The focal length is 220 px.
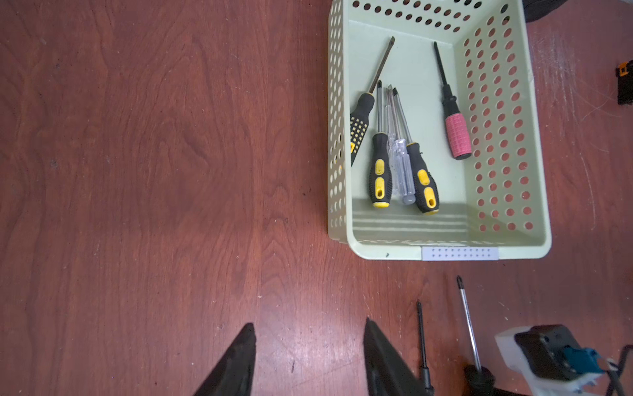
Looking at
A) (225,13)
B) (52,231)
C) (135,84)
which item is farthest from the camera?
(225,13)

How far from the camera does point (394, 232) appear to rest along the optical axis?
0.268m

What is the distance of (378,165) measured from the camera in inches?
10.07

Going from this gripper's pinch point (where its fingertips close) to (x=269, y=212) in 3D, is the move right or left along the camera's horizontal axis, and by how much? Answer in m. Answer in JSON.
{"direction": "left", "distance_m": 0.048}

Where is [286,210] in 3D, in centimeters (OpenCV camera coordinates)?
(-3.0, 1.0, 24.6)

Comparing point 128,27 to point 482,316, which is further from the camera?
point 482,316

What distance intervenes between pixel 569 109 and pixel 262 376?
1.874 ft

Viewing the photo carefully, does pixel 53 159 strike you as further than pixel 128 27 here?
No

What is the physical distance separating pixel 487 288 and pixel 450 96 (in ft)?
0.795

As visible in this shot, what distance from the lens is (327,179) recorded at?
0.854 ft

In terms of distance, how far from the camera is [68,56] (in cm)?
22.1

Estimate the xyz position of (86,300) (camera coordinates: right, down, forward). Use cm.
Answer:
(-20.4, 8.4, 19.8)

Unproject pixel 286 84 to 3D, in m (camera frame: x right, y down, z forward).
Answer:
(-0.031, -0.129, 0.266)

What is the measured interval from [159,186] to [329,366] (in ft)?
0.812

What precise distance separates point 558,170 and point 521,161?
0.184 meters

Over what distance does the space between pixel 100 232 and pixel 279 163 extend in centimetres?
18.1

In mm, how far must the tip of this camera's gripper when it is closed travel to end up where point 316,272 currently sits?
151

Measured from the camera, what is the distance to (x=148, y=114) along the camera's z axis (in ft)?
0.754

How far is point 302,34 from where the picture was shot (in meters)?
0.279

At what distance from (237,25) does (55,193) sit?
0.248m

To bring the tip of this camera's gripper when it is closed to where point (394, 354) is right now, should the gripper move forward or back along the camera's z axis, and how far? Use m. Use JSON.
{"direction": "back", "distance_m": 0.022}

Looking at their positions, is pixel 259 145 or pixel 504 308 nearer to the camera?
pixel 259 145

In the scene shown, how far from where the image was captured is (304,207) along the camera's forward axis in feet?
0.823

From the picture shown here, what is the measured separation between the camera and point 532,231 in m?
0.222

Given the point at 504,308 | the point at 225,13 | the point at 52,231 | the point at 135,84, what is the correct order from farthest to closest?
the point at 504,308 > the point at 225,13 > the point at 135,84 > the point at 52,231

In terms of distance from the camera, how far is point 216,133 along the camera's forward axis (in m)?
0.241

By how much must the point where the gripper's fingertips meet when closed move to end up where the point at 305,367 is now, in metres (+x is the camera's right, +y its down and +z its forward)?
(-0.008, 0.112, 0.134)
